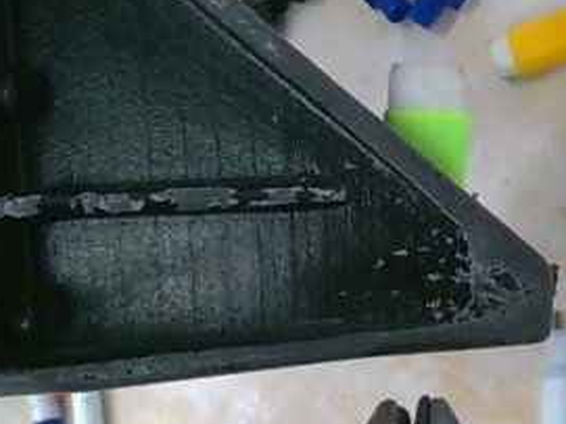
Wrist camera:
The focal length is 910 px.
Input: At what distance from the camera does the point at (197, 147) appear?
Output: approx. 127 mm
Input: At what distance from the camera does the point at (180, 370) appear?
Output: approx. 121 mm
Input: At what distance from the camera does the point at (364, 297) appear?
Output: approx. 126 mm
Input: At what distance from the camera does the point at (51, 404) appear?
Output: approx. 343 mm
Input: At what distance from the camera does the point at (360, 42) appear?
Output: approx. 313 mm
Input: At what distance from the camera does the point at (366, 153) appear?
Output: approx. 126 mm
